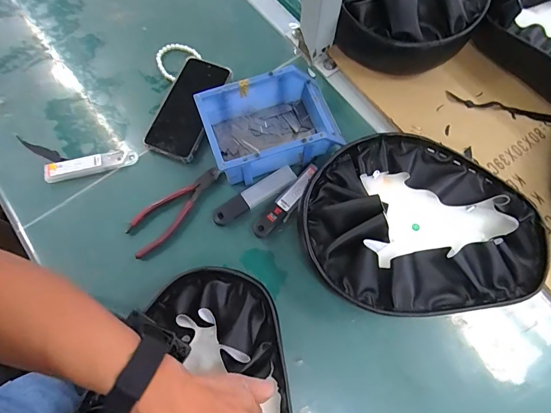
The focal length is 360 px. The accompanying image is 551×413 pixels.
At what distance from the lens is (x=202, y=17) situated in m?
0.619

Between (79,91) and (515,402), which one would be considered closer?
(515,402)

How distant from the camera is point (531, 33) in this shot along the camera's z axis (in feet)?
1.698

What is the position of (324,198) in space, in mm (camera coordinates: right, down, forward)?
(62, -10, 450)

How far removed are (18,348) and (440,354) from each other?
1.406 ft

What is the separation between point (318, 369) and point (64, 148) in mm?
468

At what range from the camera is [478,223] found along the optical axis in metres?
0.438

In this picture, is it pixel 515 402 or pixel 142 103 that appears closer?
pixel 515 402

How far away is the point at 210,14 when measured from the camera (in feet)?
2.061

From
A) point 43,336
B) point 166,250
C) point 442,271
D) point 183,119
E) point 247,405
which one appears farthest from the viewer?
point 183,119

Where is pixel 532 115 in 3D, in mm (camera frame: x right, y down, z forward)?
(394, -139, 550)

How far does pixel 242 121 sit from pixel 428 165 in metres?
0.266

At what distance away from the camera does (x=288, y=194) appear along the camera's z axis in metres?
0.494

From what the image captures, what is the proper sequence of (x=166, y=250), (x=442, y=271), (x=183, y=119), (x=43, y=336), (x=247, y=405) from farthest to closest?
(x=183, y=119) > (x=166, y=250) > (x=442, y=271) > (x=247, y=405) > (x=43, y=336)

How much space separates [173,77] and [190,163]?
0.480 ft

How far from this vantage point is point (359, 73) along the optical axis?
56.9 cm

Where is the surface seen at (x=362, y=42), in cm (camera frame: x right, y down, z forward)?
(14.7, -27.9, 61.0)

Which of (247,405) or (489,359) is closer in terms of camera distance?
(247,405)

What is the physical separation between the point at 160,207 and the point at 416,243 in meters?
0.335

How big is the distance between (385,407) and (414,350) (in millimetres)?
74

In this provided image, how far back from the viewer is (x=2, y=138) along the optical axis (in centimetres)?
53.2

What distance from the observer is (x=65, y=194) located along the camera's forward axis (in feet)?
1.666

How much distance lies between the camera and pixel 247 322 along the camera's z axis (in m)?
0.377
